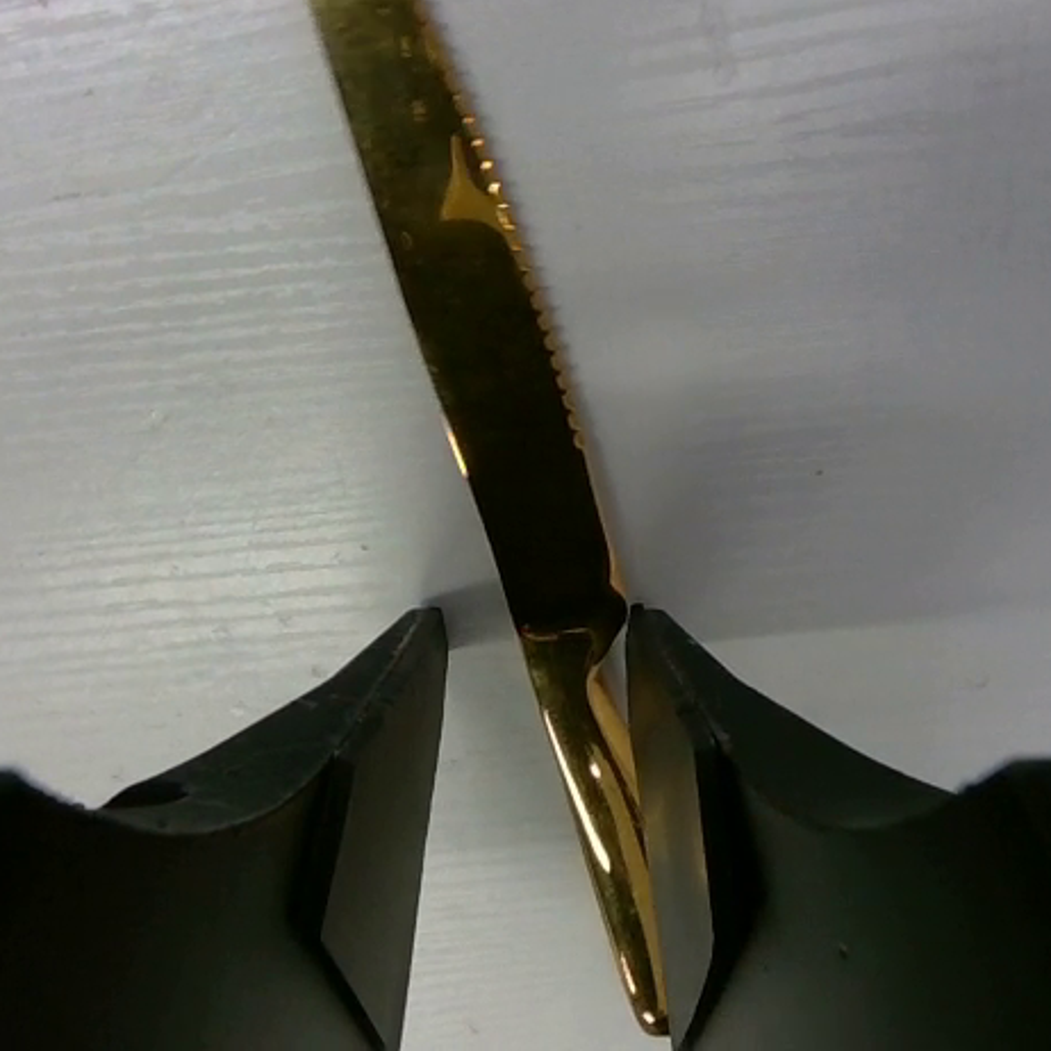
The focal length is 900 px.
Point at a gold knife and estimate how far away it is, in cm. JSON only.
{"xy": [472, 301], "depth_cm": 12.6}
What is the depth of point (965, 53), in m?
0.112
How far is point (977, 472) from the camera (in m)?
0.136
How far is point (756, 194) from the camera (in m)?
0.120
